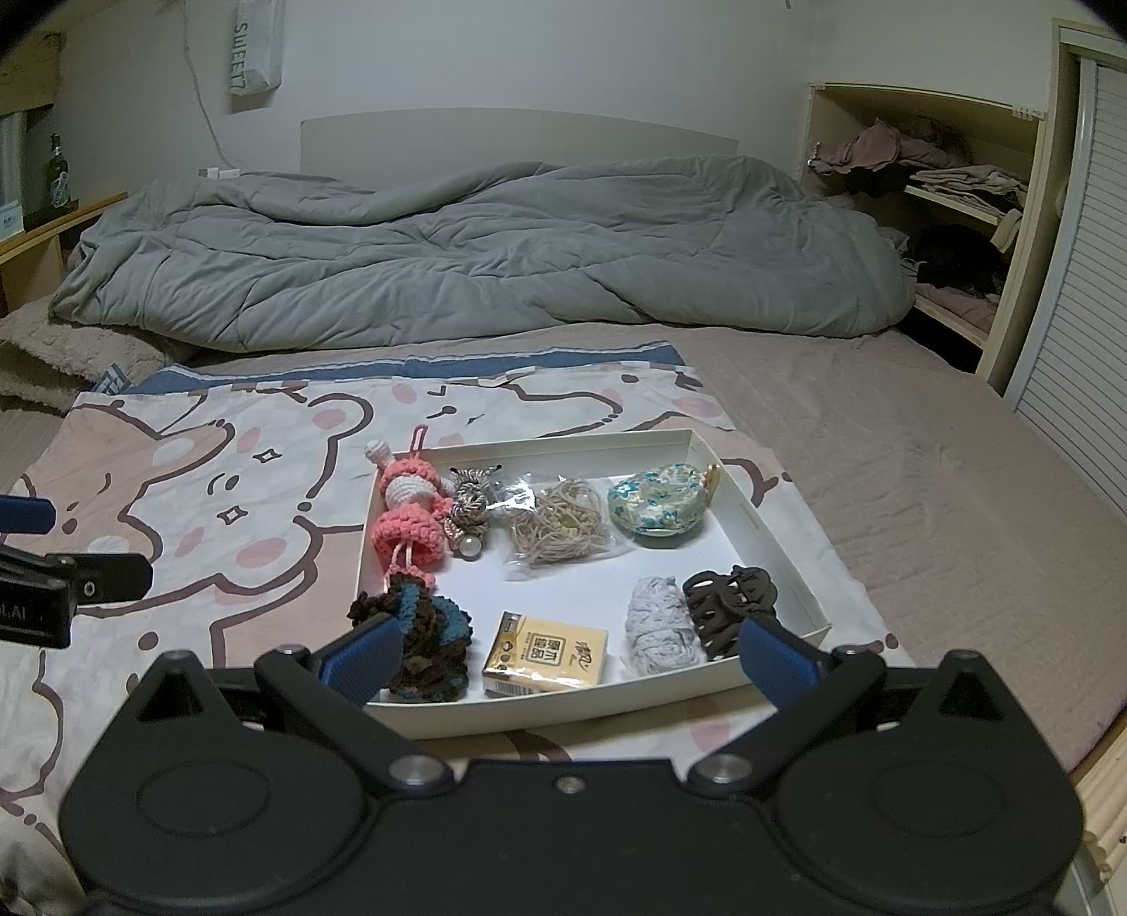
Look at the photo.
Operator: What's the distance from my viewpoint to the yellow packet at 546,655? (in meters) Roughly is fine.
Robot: 0.33 m
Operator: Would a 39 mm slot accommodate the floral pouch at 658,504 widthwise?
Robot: No
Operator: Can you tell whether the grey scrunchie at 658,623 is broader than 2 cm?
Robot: Yes
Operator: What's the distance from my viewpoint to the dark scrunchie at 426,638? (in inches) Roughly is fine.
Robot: 12 in
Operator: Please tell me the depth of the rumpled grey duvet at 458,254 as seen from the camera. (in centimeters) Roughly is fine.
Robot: 89 cm
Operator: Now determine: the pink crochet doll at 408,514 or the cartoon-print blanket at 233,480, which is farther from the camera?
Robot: The cartoon-print blanket
